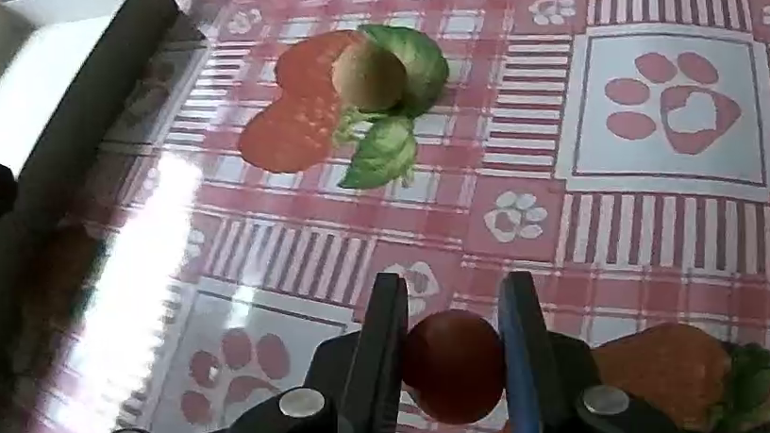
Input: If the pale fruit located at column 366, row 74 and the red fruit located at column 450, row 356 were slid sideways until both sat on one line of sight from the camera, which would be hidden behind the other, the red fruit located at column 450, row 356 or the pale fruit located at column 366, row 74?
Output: The pale fruit
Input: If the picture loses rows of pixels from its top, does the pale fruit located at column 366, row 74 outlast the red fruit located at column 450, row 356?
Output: No
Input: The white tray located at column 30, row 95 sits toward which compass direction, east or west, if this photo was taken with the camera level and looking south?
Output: East
